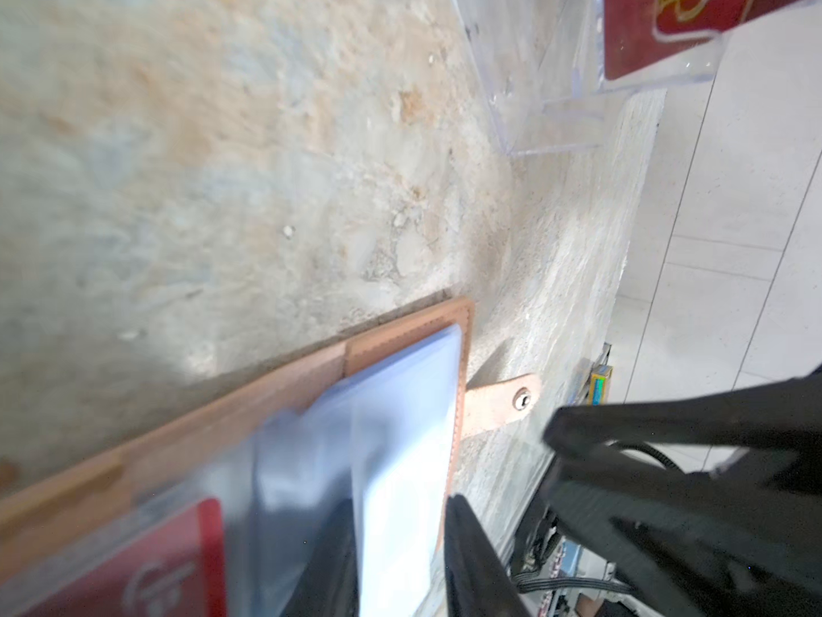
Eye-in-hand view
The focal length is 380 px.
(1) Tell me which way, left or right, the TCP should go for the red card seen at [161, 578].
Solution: left
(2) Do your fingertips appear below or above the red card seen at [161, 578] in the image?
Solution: above
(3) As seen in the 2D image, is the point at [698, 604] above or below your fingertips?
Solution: below
